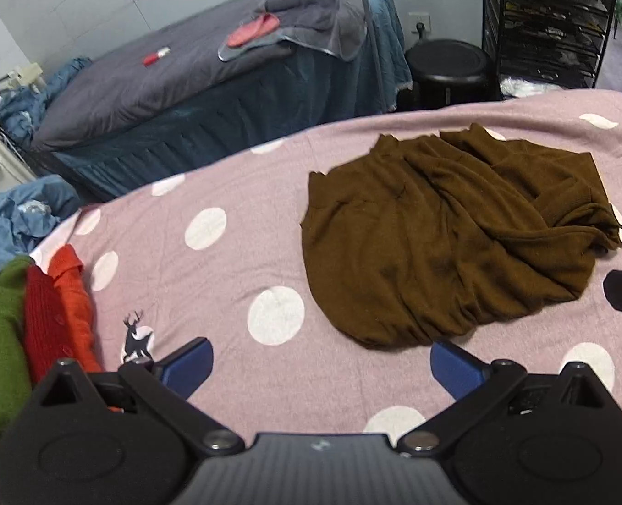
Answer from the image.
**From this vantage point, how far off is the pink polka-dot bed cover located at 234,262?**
401 mm

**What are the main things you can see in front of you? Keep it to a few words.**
Brown cloth, patterned sheet, colourful folded fabrics, another bed, black stool, black rack

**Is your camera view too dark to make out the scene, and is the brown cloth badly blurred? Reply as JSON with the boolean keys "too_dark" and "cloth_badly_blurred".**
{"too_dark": false, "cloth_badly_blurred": false}

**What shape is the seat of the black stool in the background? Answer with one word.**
Round

